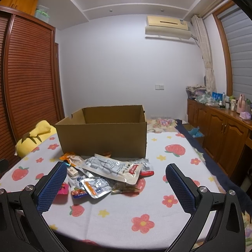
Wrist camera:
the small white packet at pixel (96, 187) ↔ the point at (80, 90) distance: 2.23 m
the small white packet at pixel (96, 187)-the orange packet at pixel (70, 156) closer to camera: the small white packet
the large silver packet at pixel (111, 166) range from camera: 0.28 m
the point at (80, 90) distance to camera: 2.14 m
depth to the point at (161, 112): 2.24 m
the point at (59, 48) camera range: 1.82 m
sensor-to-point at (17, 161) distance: 0.63 m
